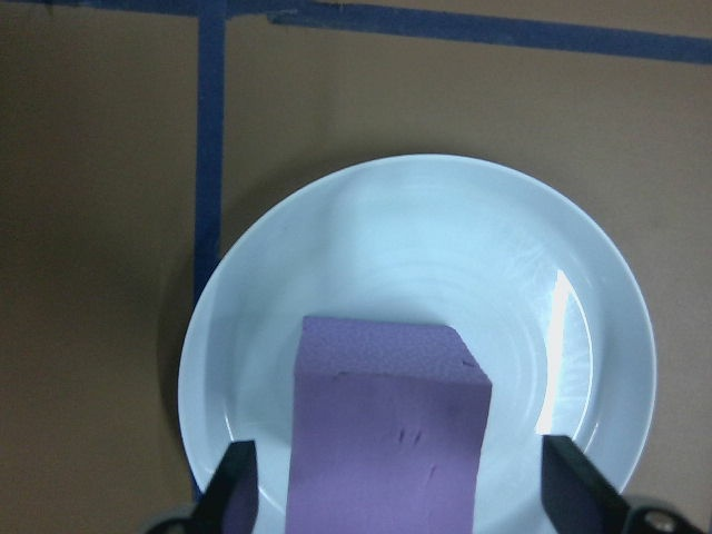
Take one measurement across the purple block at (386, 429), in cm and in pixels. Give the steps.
Real span ≈ 6.0 cm
Endpoints: (292, 424), (483, 436)
Span in the image = √((483 - 292)² + (436 - 424)²) = 191 px
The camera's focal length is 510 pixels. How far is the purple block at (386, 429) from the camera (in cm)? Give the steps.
Depth = focal length · real span / span in the image = 510 · 6.0 / 191 = 16.0 cm
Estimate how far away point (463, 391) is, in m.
0.160
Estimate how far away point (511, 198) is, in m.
0.199
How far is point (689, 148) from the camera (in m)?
0.211
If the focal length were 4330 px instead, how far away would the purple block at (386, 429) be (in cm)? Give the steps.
Depth = focal length · real span / span in the image = 4330 · 6.0 / 191 = 136.0 cm
